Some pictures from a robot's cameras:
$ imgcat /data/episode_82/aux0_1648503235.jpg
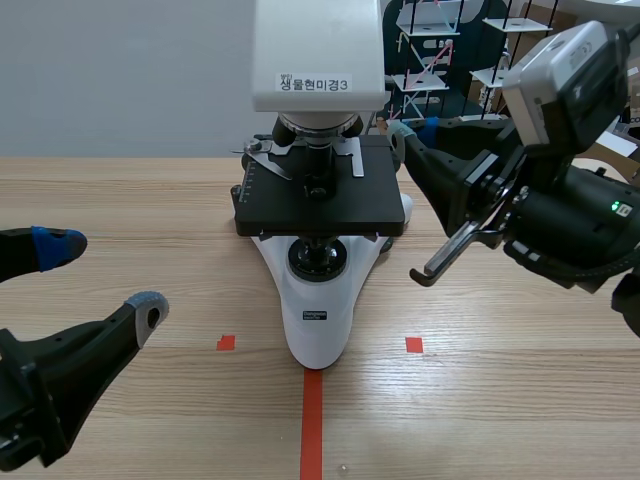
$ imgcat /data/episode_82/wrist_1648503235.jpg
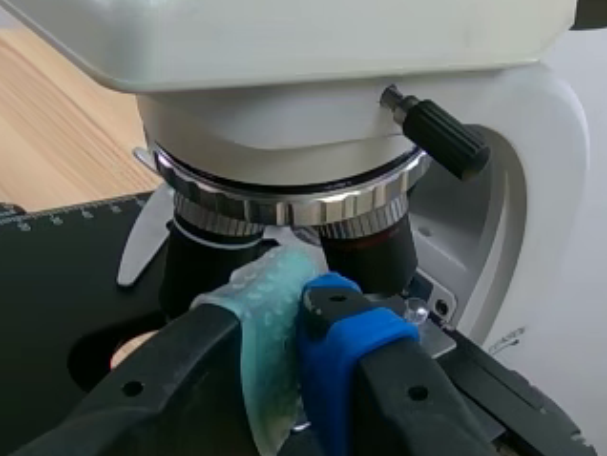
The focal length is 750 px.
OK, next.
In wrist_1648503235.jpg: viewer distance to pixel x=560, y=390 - 54 in.
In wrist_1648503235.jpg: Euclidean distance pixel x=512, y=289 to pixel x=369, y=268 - 3 in.
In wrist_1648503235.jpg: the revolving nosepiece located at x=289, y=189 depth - 6 in.
